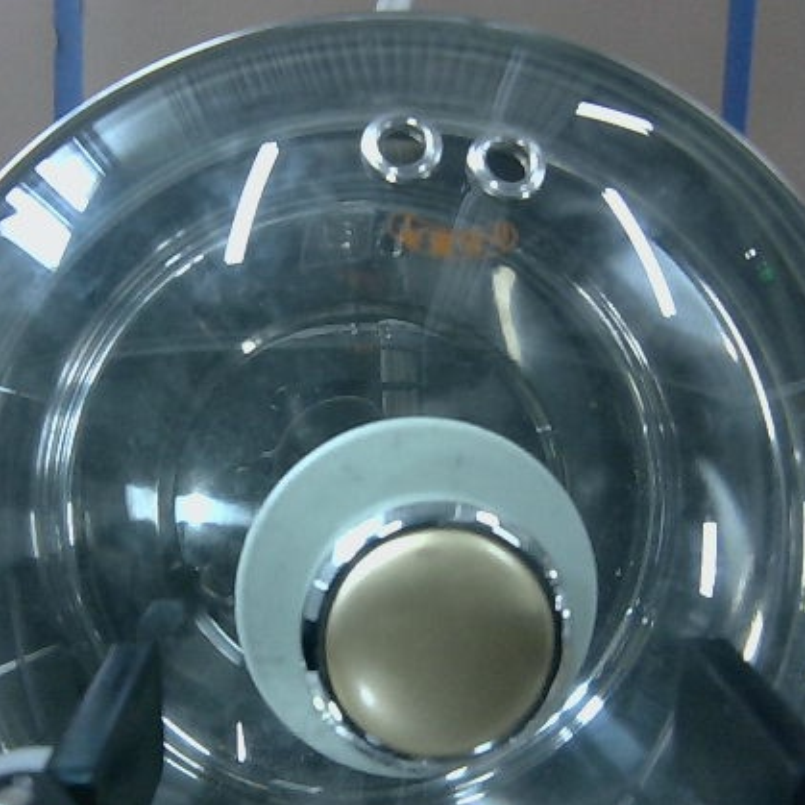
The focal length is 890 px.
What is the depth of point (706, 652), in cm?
13.7
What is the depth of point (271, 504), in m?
0.137
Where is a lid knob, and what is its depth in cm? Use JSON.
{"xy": [442, 642], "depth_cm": 12.5}
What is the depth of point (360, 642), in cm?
12.5
